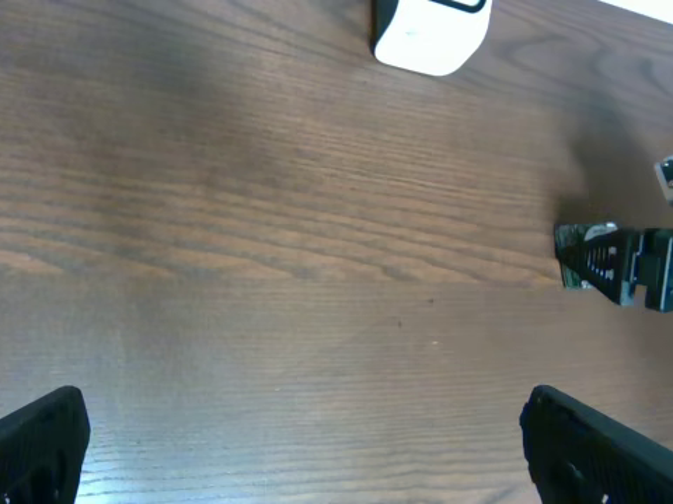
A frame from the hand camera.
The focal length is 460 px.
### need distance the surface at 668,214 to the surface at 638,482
roughly 60 cm

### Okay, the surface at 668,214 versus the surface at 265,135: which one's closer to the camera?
the surface at 265,135

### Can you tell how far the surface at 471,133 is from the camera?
roughly 46 cm

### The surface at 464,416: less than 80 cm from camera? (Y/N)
Y

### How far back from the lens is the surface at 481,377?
roughly 41 cm

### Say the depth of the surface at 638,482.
roughly 7 cm

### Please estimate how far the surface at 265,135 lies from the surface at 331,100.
roughly 7 cm

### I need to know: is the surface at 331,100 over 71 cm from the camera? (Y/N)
N

